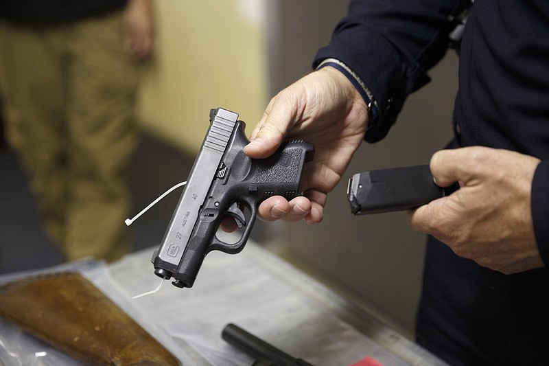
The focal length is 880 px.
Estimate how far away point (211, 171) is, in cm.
80.8
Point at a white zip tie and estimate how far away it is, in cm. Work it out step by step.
Position in the image: (154, 202)
Endpoints: (125, 224), (186, 180)
Size in pixels = √((186 − 125)² + (224 − 180)²) = 75 px
Real size ≈ 6.8 cm
Depth = focal length × real size ÷ size in pixels = 880 × 6.8 ÷ 75 = 79.8 cm
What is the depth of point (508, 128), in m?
0.766
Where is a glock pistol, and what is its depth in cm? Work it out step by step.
Position in the image: (224, 196)
Endpoints: (159, 275), (288, 141)
Size in pixels = √((288 − 159)² + (275 − 141)²) = 186 px
Real size ≈ 17.1 cm
Depth = focal length × real size ÷ size in pixels = 880 × 17.1 ÷ 186 = 80.9 cm
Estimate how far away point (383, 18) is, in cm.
88.9
